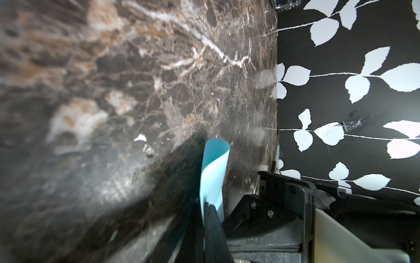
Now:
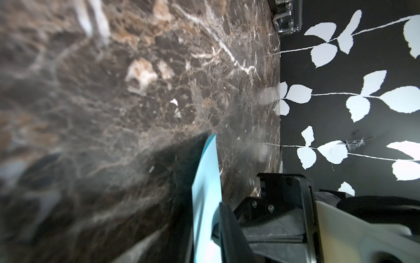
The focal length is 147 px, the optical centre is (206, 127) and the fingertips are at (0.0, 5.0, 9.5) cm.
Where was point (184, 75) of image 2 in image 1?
[154, 98]
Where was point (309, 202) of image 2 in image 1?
[310, 212]
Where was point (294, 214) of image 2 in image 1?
[293, 225]
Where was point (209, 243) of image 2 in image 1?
out of view
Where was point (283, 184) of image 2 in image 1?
[286, 191]
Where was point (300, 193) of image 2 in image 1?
[302, 205]
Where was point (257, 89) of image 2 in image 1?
[252, 81]
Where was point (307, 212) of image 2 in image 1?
[307, 222]
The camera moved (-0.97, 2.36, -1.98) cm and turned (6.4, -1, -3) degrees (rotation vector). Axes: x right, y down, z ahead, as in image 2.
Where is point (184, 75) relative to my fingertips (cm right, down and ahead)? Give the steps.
Same point in image 1: (154, 98)
Lens distortion: small
Without the rotation = (154, 98) rotated by (-6.4, 1, 3) degrees = (159, 112)
Disparity in y = 112 − 75 = 37 px
Pixels from centre = 112 − 127 = -15 px
Depth = (focal length × move down − pixels from centre × move ahead) ÷ disparity = (147 × 2.36 − (-15) × (-1.98)) ÷ 37 = (346.92 − 29.7) ÷ 37 = 317.22 ÷ 37 = 8.6 cm
Right of the camera ≈ -1.2 cm
Down from the camera ≈ -2.8 cm
Offset = (right, down, depth) − fingertips = (-1.2, -2.8, 8.6) − (0.0, 5.0, 9.5) = (-1.2, -7.8, -0.9) cm
Between the fingers? no
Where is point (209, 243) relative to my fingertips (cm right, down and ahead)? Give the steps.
Same point in image 1: out of view, so can't triangulate
Depth ≈ 8.9 cm
Right of the camera ≈ 0.2 cm
Down from the camera ≈ 6.6 cm
Offset = (right, down, depth) − fingertips = (0.2, 6.6, 8.9) − (0.0, 5.0, 9.5) = (0.2, 1.6, -0.6) cm
Between the fingers? maybe
